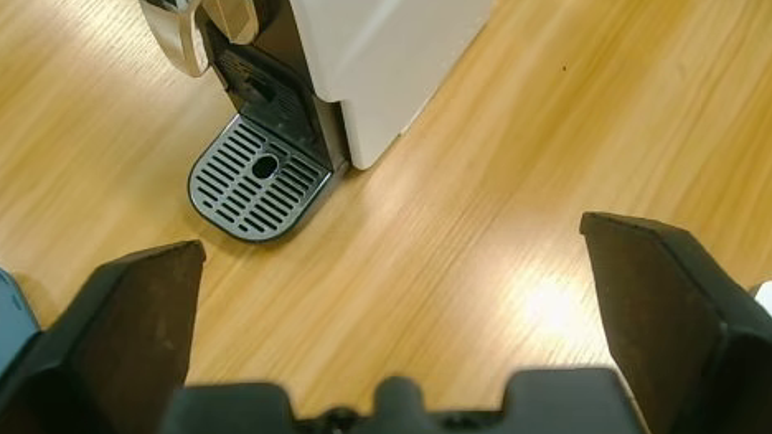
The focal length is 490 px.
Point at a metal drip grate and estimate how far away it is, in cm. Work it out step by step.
Pixel: (254, 185)
Edge pixels: (203, 154), (301, 215)
Apparent size = √((301 - 203)² + (215 - 154)²) = 115 px
True size ≈ 8.2 cm
Distance = focal length · true size / apparent size = 490 · 8.2 / 115 = 34.9 cm
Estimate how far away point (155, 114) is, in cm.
37.9
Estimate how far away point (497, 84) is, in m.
0.382
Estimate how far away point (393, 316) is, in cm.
33.6
